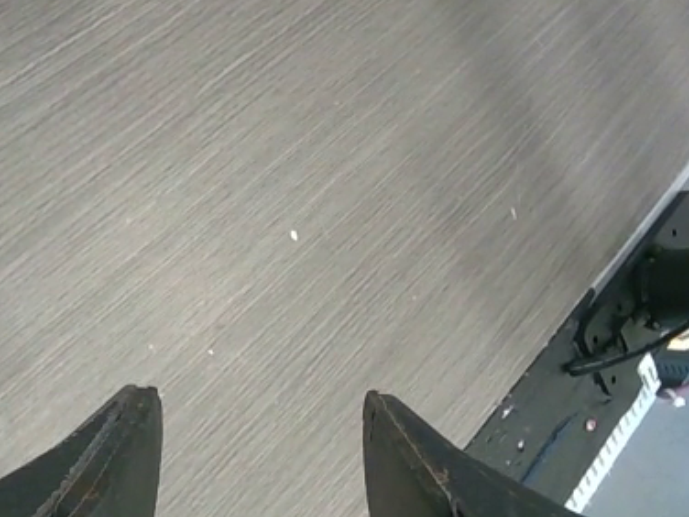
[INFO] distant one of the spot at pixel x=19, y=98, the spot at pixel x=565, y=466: spot at pixel x=565, y=466
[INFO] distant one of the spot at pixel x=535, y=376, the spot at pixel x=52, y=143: spot at pixel x=535, y=376
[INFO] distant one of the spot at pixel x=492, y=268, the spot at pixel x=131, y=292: spot at pixel x=492, y=268
